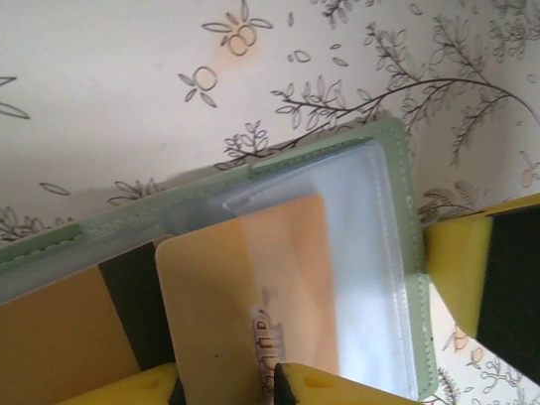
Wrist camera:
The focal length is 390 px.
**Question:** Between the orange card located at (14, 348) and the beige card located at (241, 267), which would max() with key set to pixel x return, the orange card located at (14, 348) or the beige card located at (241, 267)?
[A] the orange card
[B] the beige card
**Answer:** [B] the beige card

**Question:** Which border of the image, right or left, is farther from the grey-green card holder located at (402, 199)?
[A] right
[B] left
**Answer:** [B] left

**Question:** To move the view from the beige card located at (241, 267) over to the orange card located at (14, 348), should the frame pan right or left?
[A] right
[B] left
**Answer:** [B] left

